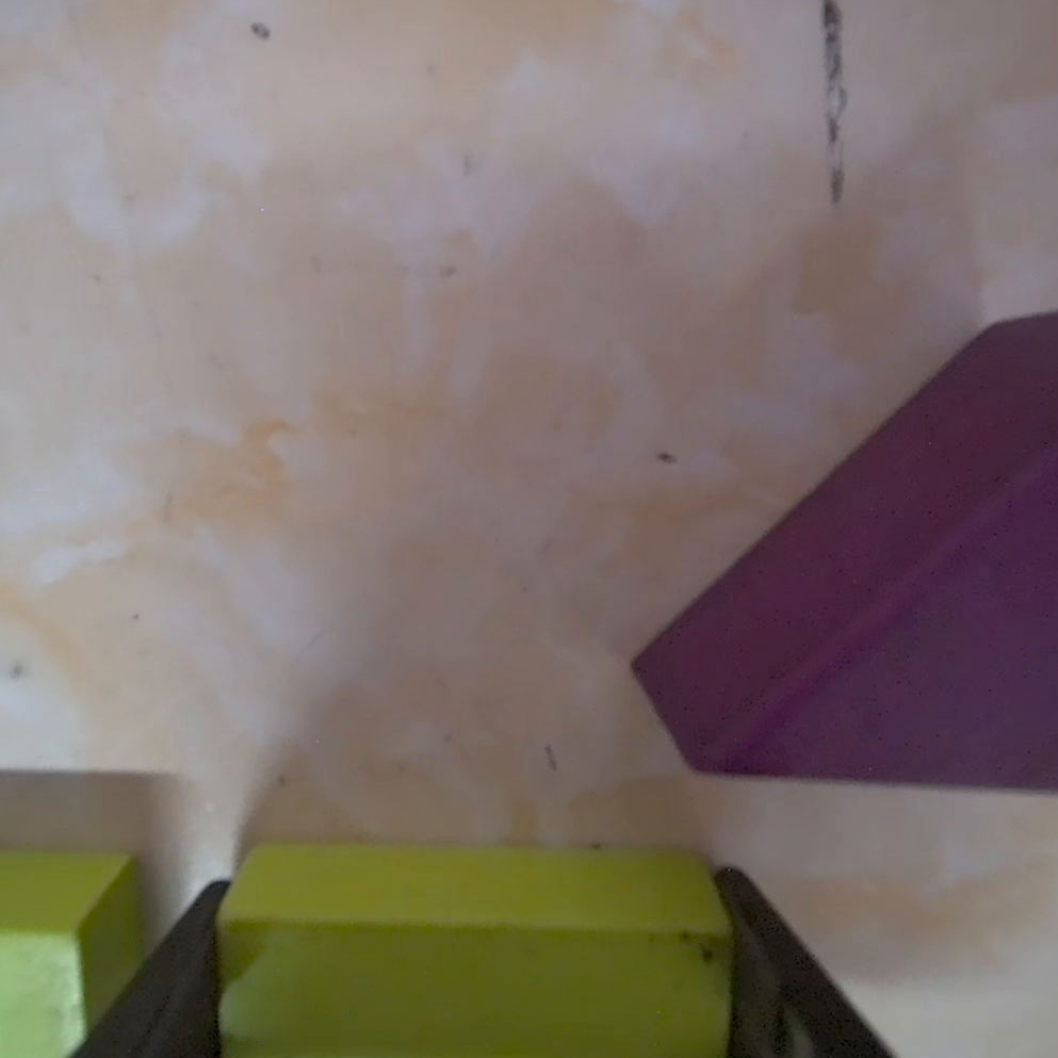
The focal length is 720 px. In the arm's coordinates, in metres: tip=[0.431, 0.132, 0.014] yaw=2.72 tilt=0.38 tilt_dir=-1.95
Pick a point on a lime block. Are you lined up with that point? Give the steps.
Lime block: pixel (473, 1013)
Going straight down, the gripper lands at: (451, 932)
Gap right in the picture ≈ 0.002 m
Gap up in the picture ≈ 0.000 m
Picture right, in the arm's axes = (cos(yaw), sin(yaw)) = (cos(2.72), sin(2.72)) = (-0.912, 0.409)
Picture up, in the arm's axes = (-sin(yaw), cos(yaw)) = (-0.409, -0.912)
Move = gap right × picture right + gap up × picture up = 0.002 × (-0.912, 0.409) + 0.000 × (-0.409, -0.912) = (-0.002, 0.001) m
New position = tip + move = (0.431, 0.132) + (-0.002, 0.001) = (0.429, 0.133) m
Length of the move = √((-0.002)² + 0.001²) = 0.002 m
Lined up (within 0.02 m)? 0.002 < 0.02, so yes
